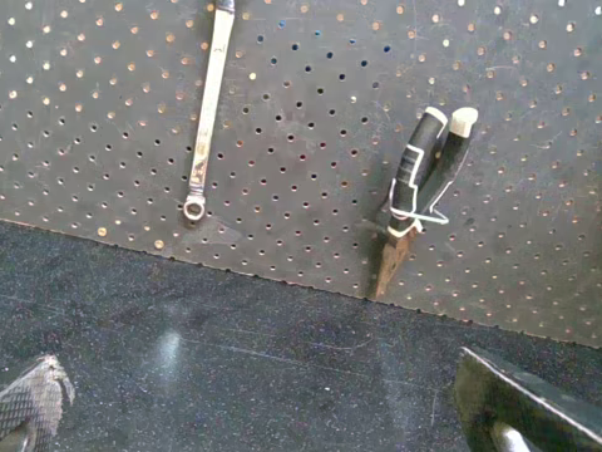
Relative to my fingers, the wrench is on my left.
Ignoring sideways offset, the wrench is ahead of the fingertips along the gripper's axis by 24.0 cm.
